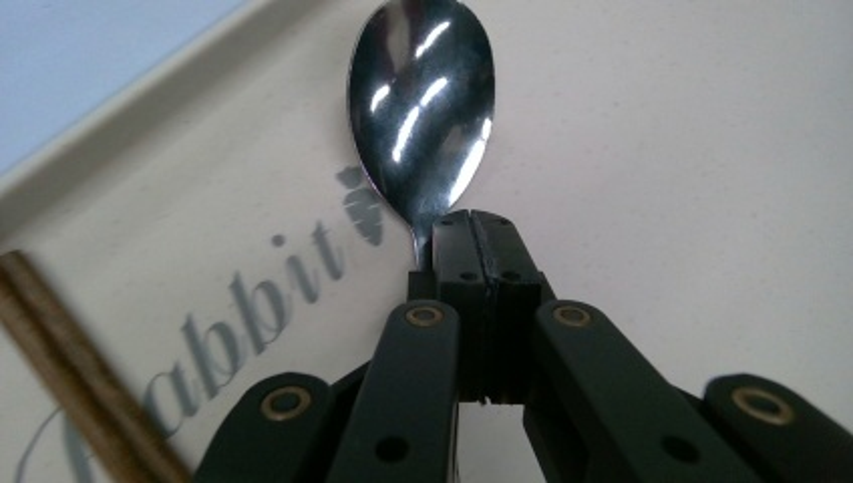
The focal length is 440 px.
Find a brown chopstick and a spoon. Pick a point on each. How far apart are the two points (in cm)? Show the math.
Brown chopstick: pixel (137, 457), depth ~ 8.8 cm
Spoon: pixel (421, 69), depth ~ 9.3 cm
Difference across the image ~ 9.9 cm
Depth difference = 9.3 - 8.8 = 0.5 cm
Total distance = sqrt(difference across the image**2 + depth difference**2) = sqrt(9.9**2 + 0.5**2) = 9.9 cm
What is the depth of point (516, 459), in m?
0.111
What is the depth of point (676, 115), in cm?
13.4
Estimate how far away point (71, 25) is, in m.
0.100
